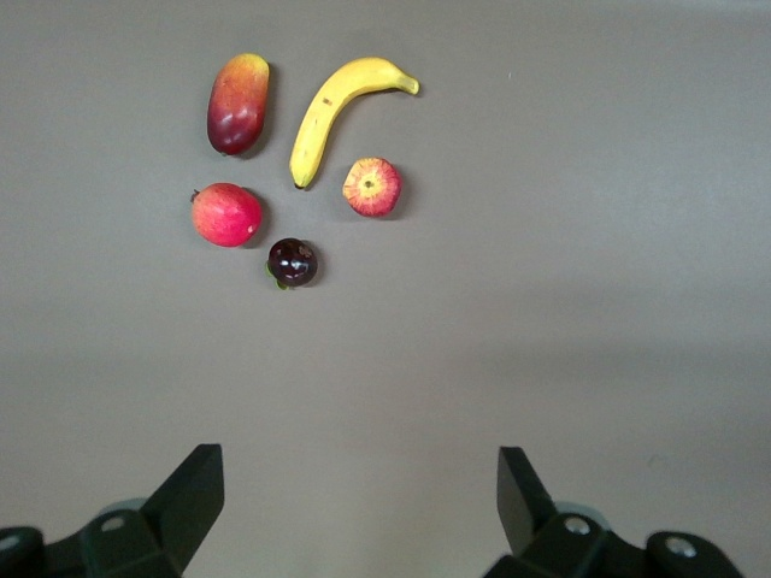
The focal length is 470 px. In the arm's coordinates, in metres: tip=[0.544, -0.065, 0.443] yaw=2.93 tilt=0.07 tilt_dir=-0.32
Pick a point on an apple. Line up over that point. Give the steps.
Apple: at (374, 181)
Where the gripper would land: (405, 313)
Gap right in the image ≈ -0.029 m
Gap up in the image ≈ 0.160 m
Image right, in the arm's axes = (cos(yaw), sin(yaw)) = (cos(2.93), sin(2.93)) = (-0.978, 0.210)
Image up, in the arm's axes = (-sin(yaw), cos(yaw)) = (-0.210, -0.978)
Move = gap right × image right + gap up × image up = -0.029 × (-0.978, 0.210) + 0.160 × (-0.210, -0.978) = (-0.005, -0.163) m
Goal = tip + move = (0.544, -0.065) + (-0.005, -0.163) = (0.539, -0.228) m
Distance to move = √((-0.005)² + (-0.163)²) = 0.163 m
Lined up to begin with (within 0.02 m)? 0.163 ≥ 0.02, so no
